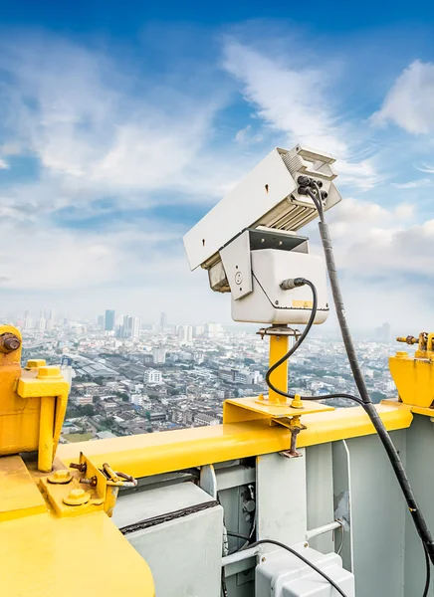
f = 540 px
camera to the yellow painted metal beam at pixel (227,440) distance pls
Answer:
1.30 m.
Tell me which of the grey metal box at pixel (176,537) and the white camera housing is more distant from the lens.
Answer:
The white camera housing.
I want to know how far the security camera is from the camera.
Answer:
1.40 m.
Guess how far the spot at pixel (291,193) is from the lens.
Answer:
1.25 m.
